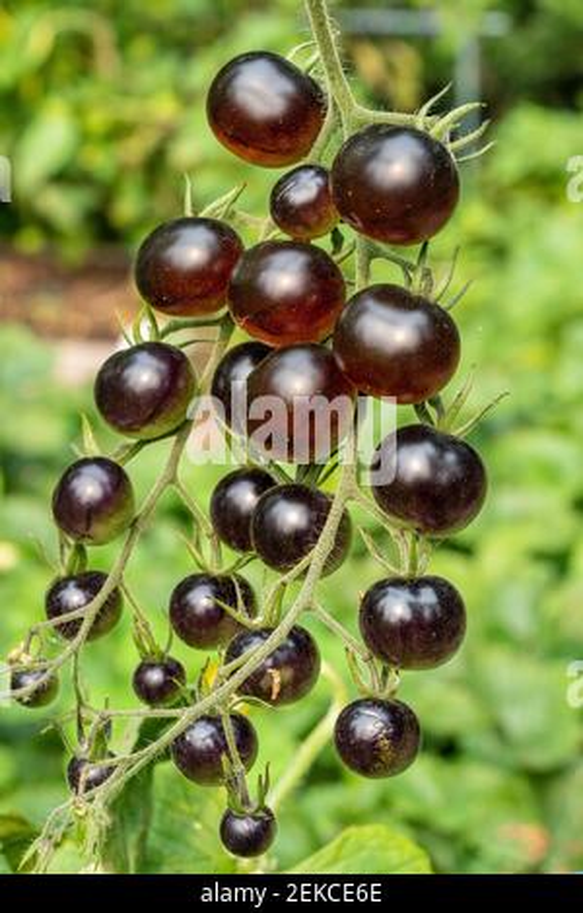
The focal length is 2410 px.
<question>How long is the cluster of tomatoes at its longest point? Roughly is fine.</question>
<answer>The span of the cluster of tomatoes along its longest direction is 18 cm.</answer>
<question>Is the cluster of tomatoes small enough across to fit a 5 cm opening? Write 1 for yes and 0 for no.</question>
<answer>0</answer>
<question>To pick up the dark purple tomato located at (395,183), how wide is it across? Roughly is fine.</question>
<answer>The width of the dark purple tomato located at (395,183) is 3 cm.</answer>
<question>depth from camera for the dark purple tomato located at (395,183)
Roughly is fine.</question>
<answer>Measured from the camera, the dark purple tomato located at (395,183) is 54 cm away.</answer>
